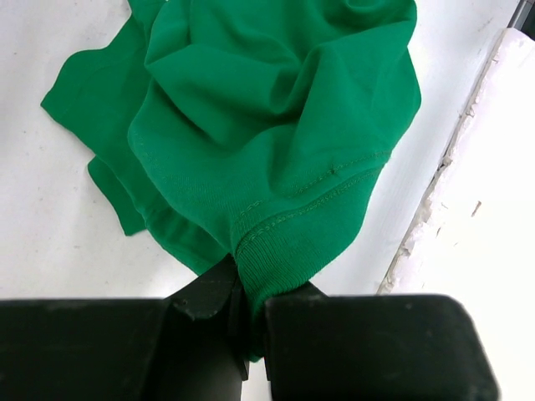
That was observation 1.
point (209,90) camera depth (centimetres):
21.8
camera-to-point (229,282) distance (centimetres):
8.9
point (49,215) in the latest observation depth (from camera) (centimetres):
28.2
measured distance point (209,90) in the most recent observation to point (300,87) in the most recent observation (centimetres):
6.1
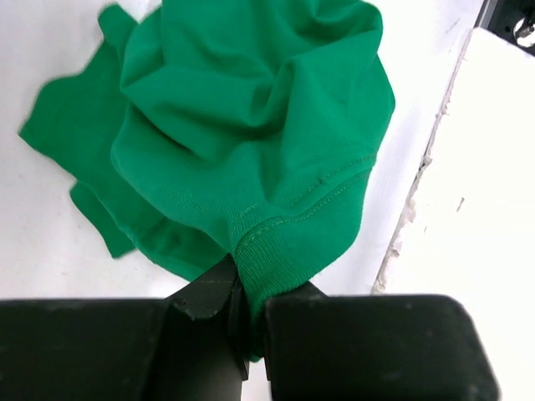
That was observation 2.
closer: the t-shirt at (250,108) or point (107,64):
t-shirt at (250,108)
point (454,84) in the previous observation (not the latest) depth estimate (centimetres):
32.0
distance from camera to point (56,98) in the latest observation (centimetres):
27.0
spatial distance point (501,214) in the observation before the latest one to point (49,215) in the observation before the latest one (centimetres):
43.5
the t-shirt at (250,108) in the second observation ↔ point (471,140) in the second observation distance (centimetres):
24.9
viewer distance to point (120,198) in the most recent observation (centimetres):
27.7
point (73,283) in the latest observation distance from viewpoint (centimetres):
28.5
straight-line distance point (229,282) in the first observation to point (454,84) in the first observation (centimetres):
33.2
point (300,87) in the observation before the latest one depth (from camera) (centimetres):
20.7
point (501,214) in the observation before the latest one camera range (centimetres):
33.5
